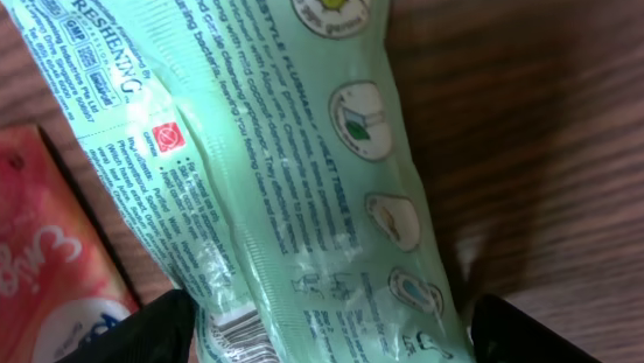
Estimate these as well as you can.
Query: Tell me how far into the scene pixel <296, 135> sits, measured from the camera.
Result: 7.2 cm
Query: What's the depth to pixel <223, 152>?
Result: 7.6 cm
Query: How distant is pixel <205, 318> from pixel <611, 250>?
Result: 9.9 cm
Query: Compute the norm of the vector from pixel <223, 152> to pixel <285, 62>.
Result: 2.2 cm
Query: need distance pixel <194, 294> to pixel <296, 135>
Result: 4.9 cm
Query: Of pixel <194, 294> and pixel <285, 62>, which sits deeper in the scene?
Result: pixel <194, 294>
